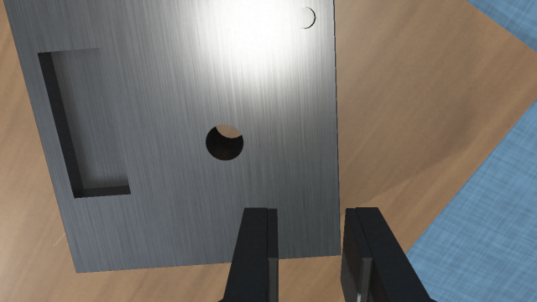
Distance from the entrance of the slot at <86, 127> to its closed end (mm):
9 millimeters
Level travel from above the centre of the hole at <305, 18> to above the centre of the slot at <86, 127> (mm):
89 millimeters
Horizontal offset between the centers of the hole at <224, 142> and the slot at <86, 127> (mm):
51 millimeters
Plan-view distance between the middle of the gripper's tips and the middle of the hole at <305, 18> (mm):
56 millimeters
